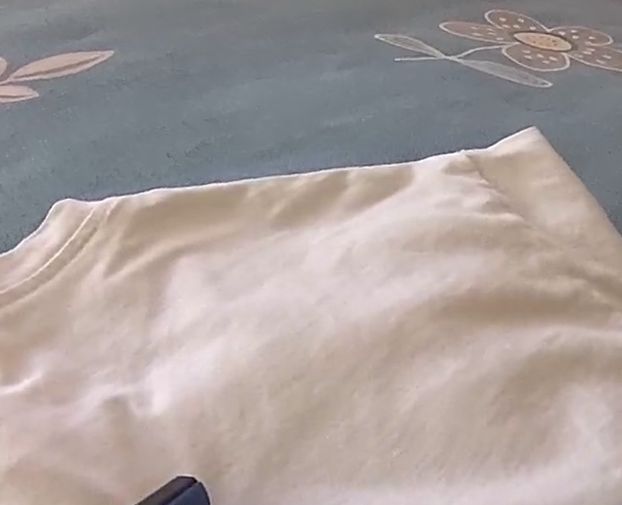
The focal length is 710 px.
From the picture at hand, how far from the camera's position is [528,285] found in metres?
0.224

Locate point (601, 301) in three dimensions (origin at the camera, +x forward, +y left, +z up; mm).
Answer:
(225, -99, -16)

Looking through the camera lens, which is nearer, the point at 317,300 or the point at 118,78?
the point at 317,300

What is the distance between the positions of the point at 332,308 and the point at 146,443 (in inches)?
2.77

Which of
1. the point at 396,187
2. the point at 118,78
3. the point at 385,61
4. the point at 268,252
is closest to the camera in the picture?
the point at 268,252

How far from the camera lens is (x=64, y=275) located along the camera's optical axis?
211 mm

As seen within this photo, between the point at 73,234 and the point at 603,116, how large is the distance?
338mm

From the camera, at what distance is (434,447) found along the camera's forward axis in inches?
6.50

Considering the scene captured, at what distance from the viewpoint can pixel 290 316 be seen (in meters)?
0.200

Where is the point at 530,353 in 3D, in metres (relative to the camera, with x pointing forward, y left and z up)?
(0.196, -0.064, -0.029)

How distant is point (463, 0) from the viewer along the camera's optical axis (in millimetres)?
627

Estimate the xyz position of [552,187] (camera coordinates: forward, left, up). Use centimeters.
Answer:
(26.3, -9.4, 2.7)

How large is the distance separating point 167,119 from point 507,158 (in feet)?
0.569

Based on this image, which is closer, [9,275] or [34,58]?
[9,275]

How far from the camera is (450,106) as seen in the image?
0.396 m

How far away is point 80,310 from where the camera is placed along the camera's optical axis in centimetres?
20.2

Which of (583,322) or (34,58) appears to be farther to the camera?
(34,58)

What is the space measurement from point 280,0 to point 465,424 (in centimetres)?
45.8

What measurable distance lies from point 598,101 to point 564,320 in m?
0.285

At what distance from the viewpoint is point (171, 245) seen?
231 mm

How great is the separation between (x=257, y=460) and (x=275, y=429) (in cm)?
1.0

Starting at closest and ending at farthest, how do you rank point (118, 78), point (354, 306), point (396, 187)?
point (354, 306)
point (396, 187)
point (118, 78)

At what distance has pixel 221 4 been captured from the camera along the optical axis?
0.523 meters
